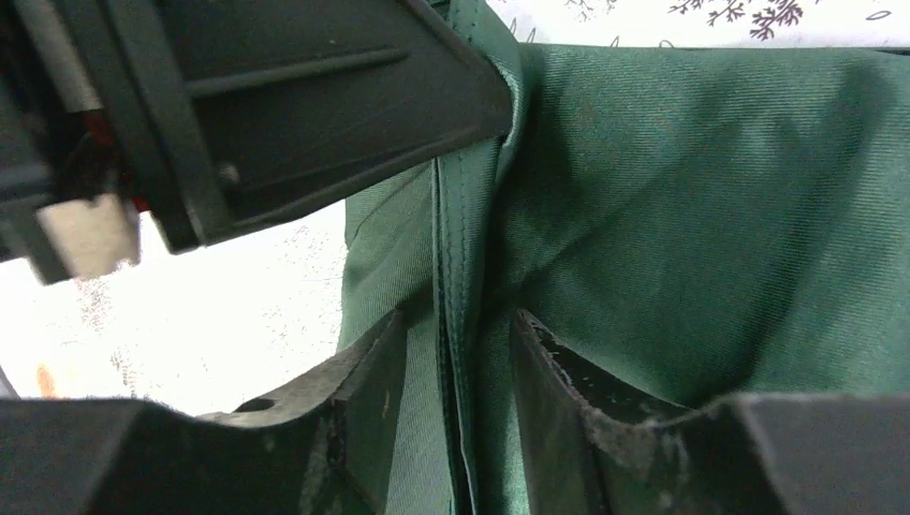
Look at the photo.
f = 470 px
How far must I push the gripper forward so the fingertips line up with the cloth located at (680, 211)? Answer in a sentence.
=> Depth-wise, along the approach, the cloth located at (680, 211) lies in front of the fingers by 0.006 meters.
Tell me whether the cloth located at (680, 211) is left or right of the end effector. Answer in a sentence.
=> In this image, the cloth located at (680, 211) sits on the gripper's right.
